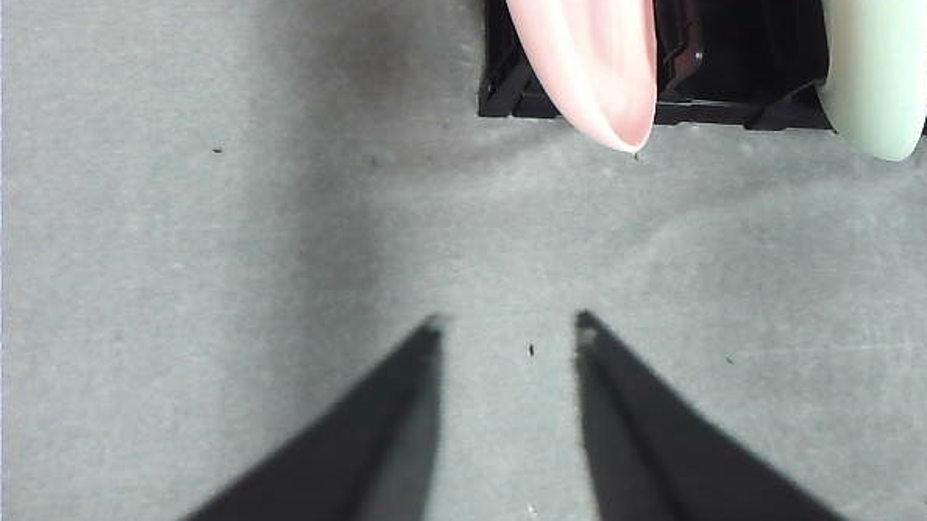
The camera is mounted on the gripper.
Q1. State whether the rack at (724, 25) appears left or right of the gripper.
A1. Right, as far as I can tell.

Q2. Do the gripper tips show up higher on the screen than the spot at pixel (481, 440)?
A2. Yes.

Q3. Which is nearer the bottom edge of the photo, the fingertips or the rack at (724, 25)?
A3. The fingertips are nearer the bottom of the photo than the rack at (724, 25).

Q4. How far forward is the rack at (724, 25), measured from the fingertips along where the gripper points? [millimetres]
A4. 320 millimetres from the fingertips.

